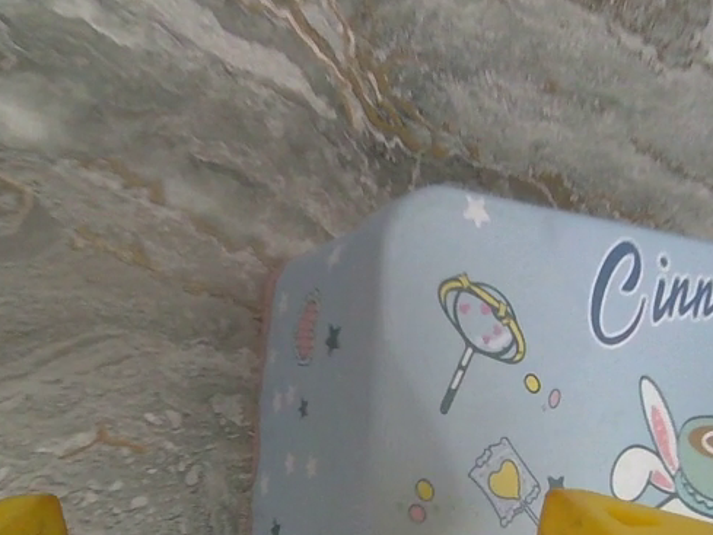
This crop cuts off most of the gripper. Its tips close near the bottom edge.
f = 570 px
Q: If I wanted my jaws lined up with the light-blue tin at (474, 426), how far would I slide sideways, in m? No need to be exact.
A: Right: 0.03 metres.
